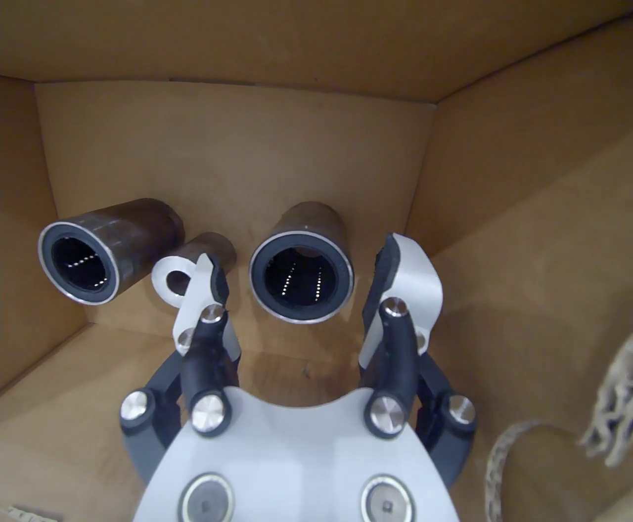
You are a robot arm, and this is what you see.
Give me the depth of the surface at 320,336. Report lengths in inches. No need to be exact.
I'd estimate 8 inches.
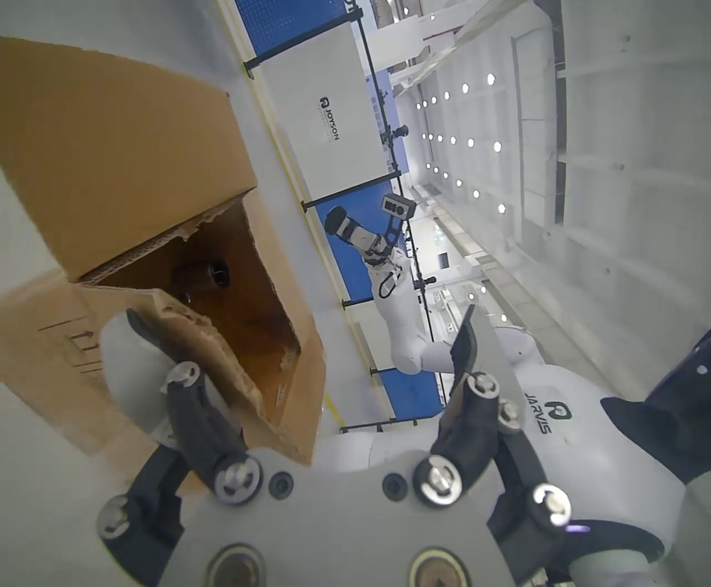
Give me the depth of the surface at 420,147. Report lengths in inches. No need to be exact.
I'd estimate 272 inches.
